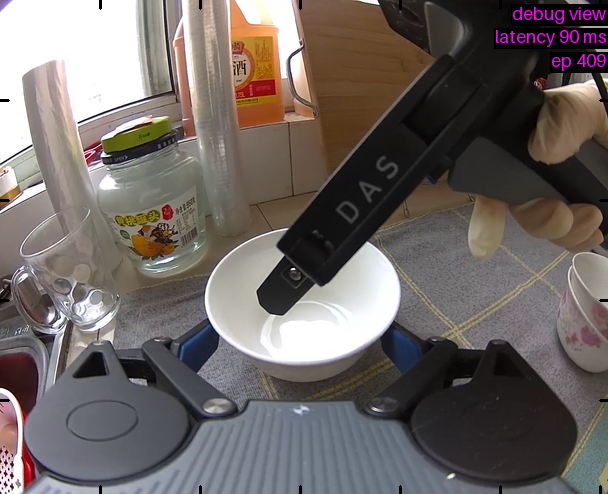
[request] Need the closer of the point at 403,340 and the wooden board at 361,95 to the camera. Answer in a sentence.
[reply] Between the wooden board at 361,95 and the point at 403,340, the nearer to the camera turns out to be the point at 403,340.
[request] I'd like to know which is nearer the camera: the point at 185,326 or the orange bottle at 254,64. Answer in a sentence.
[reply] In the comparison between the point at 185,326 and the orange bottle at 254,64, the closer to the camera is the point at 185,326.
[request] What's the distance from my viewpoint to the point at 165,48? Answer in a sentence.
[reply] From the lens, the point at 165,48 is about 325 mm away.
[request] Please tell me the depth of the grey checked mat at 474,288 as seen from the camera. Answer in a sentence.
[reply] Seen from the camera, the grey checked mat at 474,288 lies at a depth of 229 mm.
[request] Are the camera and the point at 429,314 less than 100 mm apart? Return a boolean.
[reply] False
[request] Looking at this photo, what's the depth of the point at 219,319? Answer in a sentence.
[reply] The point at 219,319 lies at roughly 142 mm from the camera.
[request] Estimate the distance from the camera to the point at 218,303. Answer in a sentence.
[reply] The point at 218,303 appears at a camera distance of 153 mm.
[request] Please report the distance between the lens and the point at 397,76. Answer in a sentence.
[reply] The camera's distance to the point at 397,76 comes out to 295 mm.
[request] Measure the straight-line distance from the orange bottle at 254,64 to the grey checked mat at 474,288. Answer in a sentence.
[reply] Between the orange bottle at 254,64 and the grey checked mat at 474,288, the distance is 348 mm.
